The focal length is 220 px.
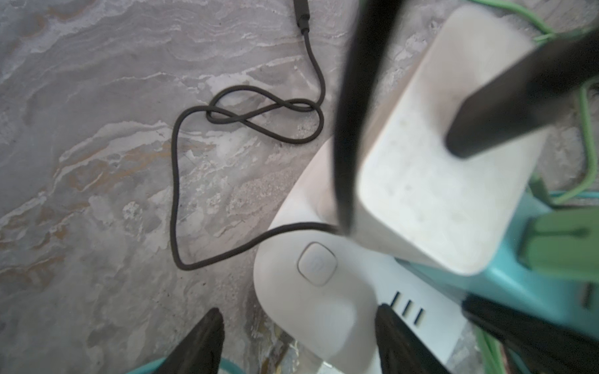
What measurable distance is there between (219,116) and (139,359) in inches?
5.05

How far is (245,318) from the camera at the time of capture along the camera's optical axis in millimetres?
119

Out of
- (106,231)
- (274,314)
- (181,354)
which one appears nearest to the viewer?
(181,354)

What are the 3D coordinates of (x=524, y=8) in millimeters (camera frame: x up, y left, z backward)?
(121, -163, -163)

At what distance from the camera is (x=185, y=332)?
0.116m

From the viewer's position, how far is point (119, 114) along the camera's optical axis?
0.128 m

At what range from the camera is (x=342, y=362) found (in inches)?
3.62

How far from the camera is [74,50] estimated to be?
0.428ft

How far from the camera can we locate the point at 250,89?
13.3 cm

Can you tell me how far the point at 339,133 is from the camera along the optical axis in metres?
0.062

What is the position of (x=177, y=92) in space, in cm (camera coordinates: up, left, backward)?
(5.3, 7.3, -13.3)

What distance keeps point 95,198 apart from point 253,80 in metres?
0.108

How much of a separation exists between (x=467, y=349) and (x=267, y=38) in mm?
214

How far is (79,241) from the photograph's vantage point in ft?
0.383

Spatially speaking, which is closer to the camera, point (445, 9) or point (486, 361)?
point (486, 361)

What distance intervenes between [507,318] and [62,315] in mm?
187

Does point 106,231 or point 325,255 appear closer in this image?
point 325,255

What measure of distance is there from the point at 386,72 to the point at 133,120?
15.8 centimetres

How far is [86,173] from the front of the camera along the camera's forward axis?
12.2cm

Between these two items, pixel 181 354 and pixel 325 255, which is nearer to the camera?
pixel 181 354

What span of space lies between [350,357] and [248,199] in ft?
0.283

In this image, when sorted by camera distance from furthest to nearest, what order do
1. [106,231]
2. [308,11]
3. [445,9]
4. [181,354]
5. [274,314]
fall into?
1. [445,9]
2. [308,11]
3. [106,231]
4. [274,314]
5. [181,354]

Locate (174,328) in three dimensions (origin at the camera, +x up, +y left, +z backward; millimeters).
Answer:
(-69, 66, -115)
